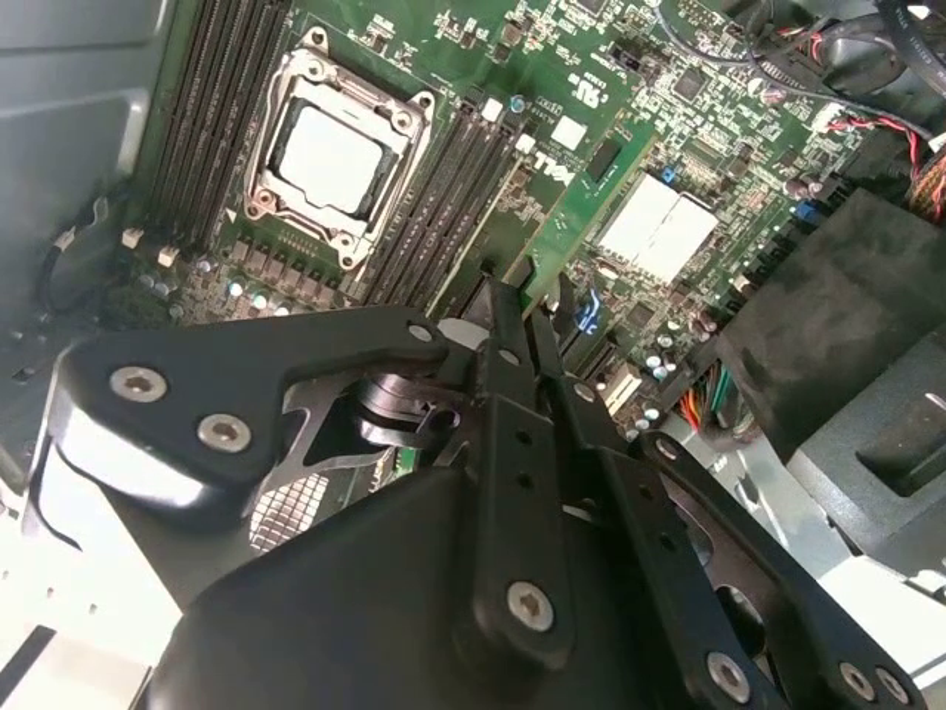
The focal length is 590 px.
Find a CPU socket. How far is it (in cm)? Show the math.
Pixel: (340, 148)
Endpoints: (291, 223), (367, 81)
Span in the image = √((367 − 291)² + (223 − 81)²) = 161 px
Physical span ≈ 8.2 cm
Depth = focal length × physical span ÷ span in the image = 590 × 8.2 ÷ 161 = 30.0 cm
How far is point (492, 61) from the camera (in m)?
0.268
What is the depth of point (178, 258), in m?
0.313
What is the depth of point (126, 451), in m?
0.068
